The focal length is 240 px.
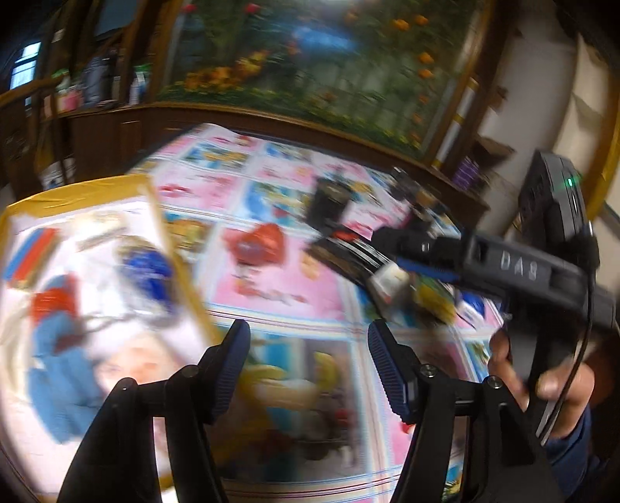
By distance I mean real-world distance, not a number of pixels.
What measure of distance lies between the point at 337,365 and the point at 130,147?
161.0 cm

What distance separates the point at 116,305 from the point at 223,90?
1.38 meters

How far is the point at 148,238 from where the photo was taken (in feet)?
0.72

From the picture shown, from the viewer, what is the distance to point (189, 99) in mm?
1008

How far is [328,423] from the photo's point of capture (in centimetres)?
15.0

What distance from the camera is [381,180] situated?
65.1 centimetres

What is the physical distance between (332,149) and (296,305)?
4.136ft

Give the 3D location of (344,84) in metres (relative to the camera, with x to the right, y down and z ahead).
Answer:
(0.202, -1.031, 1.106)

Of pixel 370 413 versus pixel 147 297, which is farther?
pixel 370 413

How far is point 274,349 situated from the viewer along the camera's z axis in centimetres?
18.7

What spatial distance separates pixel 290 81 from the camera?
1066 mm

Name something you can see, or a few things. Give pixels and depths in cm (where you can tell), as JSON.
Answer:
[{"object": "blue sock", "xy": [58, 372]}, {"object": "patterned tablecloth", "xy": [271, 294], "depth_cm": 23.1}]

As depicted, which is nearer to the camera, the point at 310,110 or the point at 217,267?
the point at 217,267

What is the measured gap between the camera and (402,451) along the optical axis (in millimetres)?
139

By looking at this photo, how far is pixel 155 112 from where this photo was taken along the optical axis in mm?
973

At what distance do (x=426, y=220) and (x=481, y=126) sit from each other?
1.53 metres

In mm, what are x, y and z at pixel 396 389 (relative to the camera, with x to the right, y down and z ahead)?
(33, 48, 75)

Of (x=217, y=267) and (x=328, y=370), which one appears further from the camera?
(x=217, y=267)
